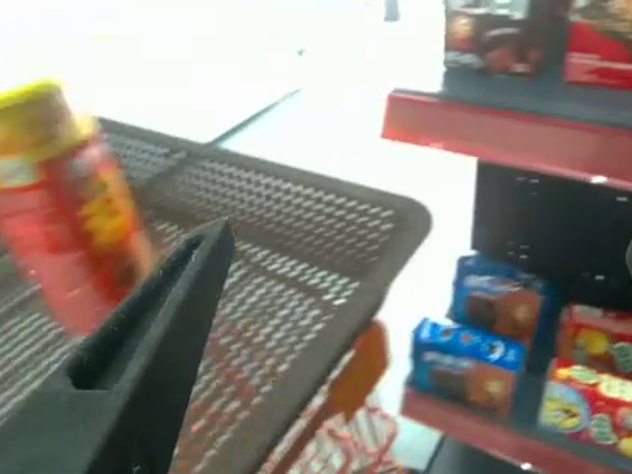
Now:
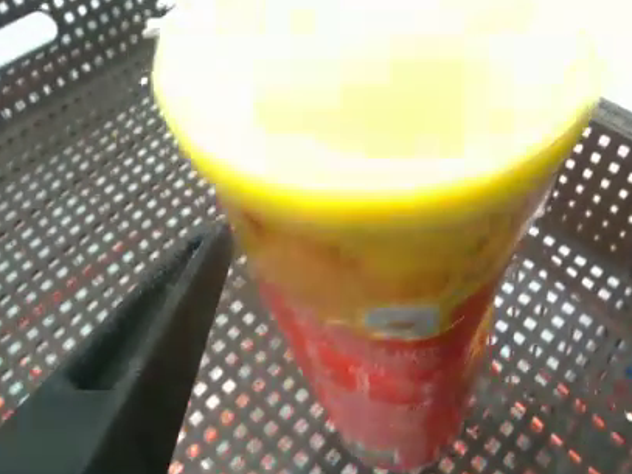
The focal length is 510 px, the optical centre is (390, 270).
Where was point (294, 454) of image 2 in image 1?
hidden
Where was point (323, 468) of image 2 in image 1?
hidden
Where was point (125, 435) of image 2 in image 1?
on the gripper
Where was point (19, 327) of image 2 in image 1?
out of view
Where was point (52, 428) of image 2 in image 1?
on the gripper
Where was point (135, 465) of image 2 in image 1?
on the gripper
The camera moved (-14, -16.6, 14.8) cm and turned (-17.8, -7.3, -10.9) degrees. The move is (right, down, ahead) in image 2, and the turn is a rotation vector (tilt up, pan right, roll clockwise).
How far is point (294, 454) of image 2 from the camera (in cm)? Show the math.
Match in image 1: hidden, so can't triangulate
Depth by eye ≈ 24.7 cm
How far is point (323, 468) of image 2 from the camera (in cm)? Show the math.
Match in image 1: hidden, so can't triangulate
Depth by eye ≈ 24.4 cm
